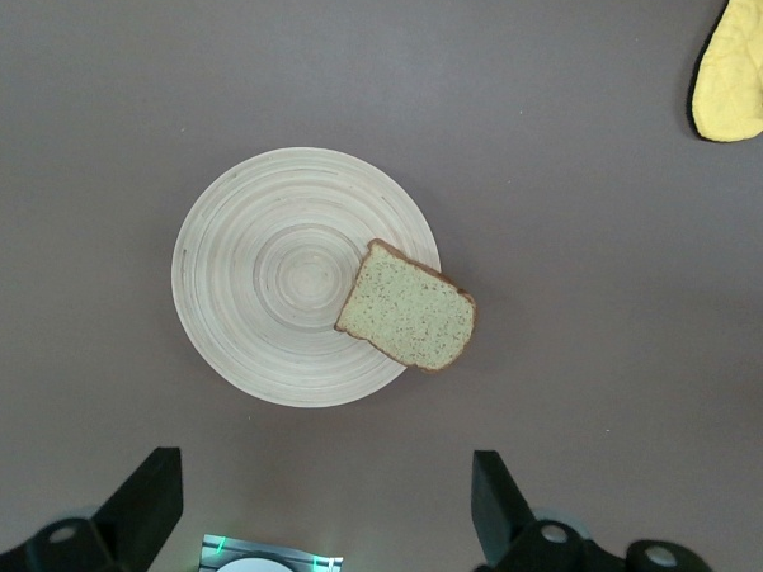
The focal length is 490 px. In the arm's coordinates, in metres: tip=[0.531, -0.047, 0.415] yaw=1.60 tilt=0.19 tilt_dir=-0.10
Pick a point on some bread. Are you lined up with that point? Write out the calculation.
Bread: at (403, 306)
Where the gripper would land: (359, 231)
Error right in the picture: about 0.047 m
Error up in the picture: about -0.077 m
Picture right, in the arm's axes = (cos(yaw), sin(yaw)) = (cos(1.60), sin(1.60)) = (-0.029, 1.000)
Picture up, in the arm's axes = (-sin(yaw), cos(yaw)) = (-1.000, -0.029)
Move = error right * picture right + error up * picture up = 0.047 * (-0.029, 1.000) + (-0.077) * (-1.000, -0.029) = (0.076, 0.049) m
Goal = tip + move = (0.531, -0.047) + (0.076, 0.049) = (0.607, 0.002) m
Length of the move = sqrt(0.076^2 + 0.049^2) = 0.090 m
Lined up (within 0.02 m)? 0.090 >= 0.02, so no
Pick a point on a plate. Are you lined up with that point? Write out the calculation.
Plate: at (273, 241)
Where the gripper would land: (359, 231)
Error right in the picture: about -0.098 m
Error up in the picture: about -0.011 m
Picture right, in the arm's axes = (cos(yaw), sin(yaw)) = (cos(1.60), sin(1.60)) = (-0.029, 1.000)
Picture up, in the arm's axes = (-sin(yaw), cos(yaw)) = (-1.000, -0.029)
Move = error right * picture right + error up * picture up = -0.098 * (-0.029, 1.000) + (-0.011) * (-1.000, -0.029) = (0.014, -0.098) m
Goal = tip + move = (0.531, -0.047) + (0.014, -0.098) = (0.545, -0.145) m
Length of the move = sqrt(0.014^2 + (-0.098)^2) = 0.099 m
Lined up (within 0.02 m)? 0.099 >= 0.02, so no
